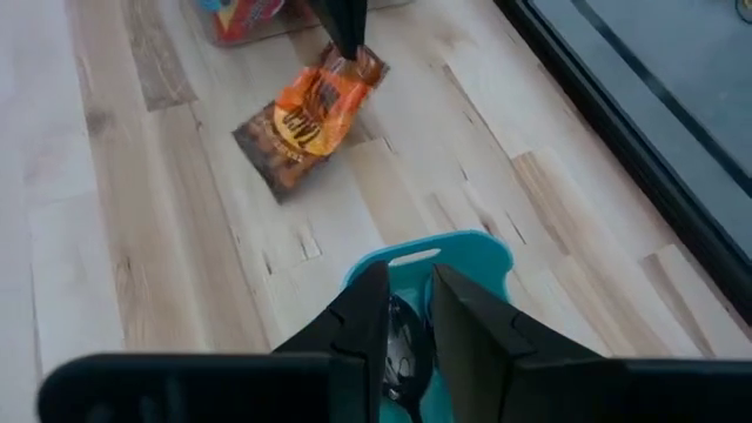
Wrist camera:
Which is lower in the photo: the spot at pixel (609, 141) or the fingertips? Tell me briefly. In the photo, the fingertips appear lower than the spot at pixel (609, 141).
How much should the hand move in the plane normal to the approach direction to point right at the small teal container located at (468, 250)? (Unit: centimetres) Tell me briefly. Move the gripper 4.5 centimeters right and 4.6 centimeters down.
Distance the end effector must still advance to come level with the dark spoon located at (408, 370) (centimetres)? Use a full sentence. The forward offset of the dark spoon located at (408, 370) from the gripper's fingertips along the tool axis is 8.5 centimeters.
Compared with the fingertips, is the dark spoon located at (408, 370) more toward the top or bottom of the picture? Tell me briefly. The dark spoon located at (408, 370) is closer to the bottom edge than the fingertips.
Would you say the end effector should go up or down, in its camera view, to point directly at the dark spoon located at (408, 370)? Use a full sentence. In the wrist camera frame, the gripper points at the dark spoon located at (408, 370) by going down.
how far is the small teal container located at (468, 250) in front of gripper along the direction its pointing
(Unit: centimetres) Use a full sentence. To be level with the small teal container located at (468, 250), the gripper must still advance 11.2 centimeters.
